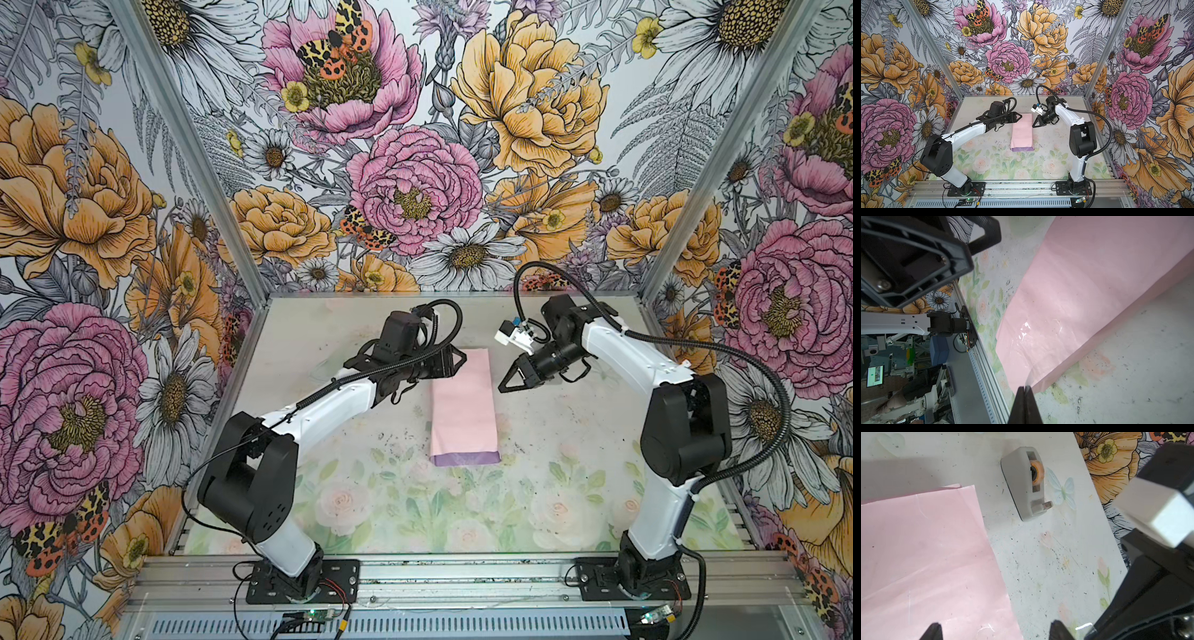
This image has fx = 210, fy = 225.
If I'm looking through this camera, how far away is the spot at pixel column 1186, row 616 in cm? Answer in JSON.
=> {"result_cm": 16.4}
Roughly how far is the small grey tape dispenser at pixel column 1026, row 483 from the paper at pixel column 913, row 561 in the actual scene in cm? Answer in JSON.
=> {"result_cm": 23.7}
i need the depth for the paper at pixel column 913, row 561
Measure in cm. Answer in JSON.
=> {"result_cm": 16.2}
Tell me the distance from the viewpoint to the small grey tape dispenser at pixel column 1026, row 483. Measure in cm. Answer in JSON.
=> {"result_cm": 35.4}
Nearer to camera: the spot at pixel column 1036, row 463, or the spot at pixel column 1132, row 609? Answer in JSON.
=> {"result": "spot at pixel column 1132, row 609"}
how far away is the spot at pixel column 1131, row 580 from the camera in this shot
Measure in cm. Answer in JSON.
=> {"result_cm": 18.2}
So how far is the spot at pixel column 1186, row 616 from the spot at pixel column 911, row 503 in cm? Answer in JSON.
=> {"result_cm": 21.8}
